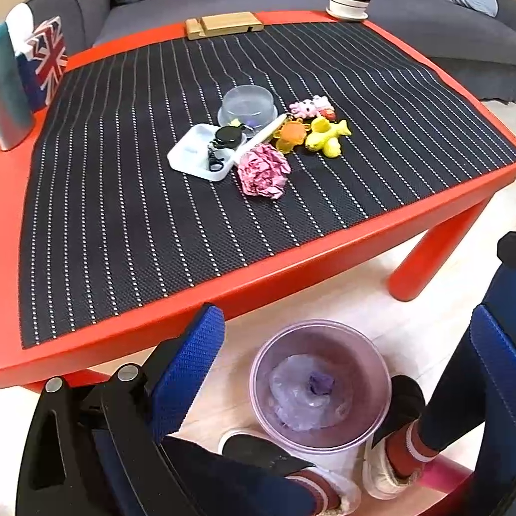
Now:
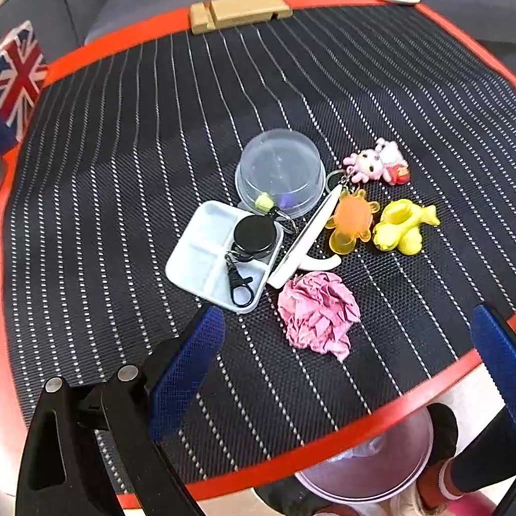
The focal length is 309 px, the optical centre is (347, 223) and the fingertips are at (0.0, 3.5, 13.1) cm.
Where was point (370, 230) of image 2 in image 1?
[304, 139]
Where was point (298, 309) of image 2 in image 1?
[249, 158]
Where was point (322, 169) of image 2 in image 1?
[274, 109]
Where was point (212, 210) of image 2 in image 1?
[200, 129]
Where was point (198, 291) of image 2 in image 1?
[186, 171]
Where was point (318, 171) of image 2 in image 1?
[271, 108]
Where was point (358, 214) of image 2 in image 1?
[296, 131]
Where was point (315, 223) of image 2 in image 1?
[266, 129]
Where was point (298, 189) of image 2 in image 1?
[257, 113]
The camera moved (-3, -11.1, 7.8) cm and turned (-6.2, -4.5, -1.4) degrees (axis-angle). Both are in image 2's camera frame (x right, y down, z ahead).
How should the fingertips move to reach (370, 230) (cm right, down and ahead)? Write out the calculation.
In image 1: (304, 139)
Lens distortion: small
With the camera's turn undone = (304, 139) rotated by (6.2, 4.5, 1.4) degrees = (330, 102)
Shift in y = 102 − 230 = -128 px
Pixels from centre = 102 − 223 = -121 px
Depth = (focal length × move down − pixels from centre × move ahead) / shift = (309 × (-11.1) − (-121) × 7.8) / (-128) = (-3429.9 − (-943.8)) / (-128) = -2486.1 / (-128) = 19.4 cm
Right of the camera = (x − centre x) × depth / focal length = (370 − 347) × 19.4 / 309 = 1.4 cm
Down from the camera = (y − centre y) × depth / focal length = (230 − 223) × 19.4 / 309 = 0.4 cm
From the fingertips = (right, down, depth) − fingertips = (1.4, 0.4, 19.4) − (0.0, 3.5, 13.1) = (1.4, -3.1, 6.3) cm
Between the fingers? no
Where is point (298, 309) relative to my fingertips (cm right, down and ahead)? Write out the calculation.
In image 1: (249, 158)
Lens distortion: small
With the camera's turn undone = (249, 158) rotated by (6.2, 4.5, 1.4) degrees = (275, 122)
Shift in y = 122 − 309 = -187 px
Pixels from centre = 122 − 223 = -101 px
Depth = (focal length × move down − pixels from centre × move ahead) / shift = (309 × (-11.1) − (-101) × 7.8) / (-187) = (-3429.9 − (-787.8)) / (-187) = -2642.1 / (-187) = 14.1 cm
Right of the camera ≈ -2.3 cm
Down from the camera ≈ 4.1 cm
From the fingertips = (right, down, depth) − fingertips = (-2.3, 4.1, 14.1) − (0.0, 3.5, 13.1) = (-2.3, 0.6, 1.0) cm
Between the fingers? maybe
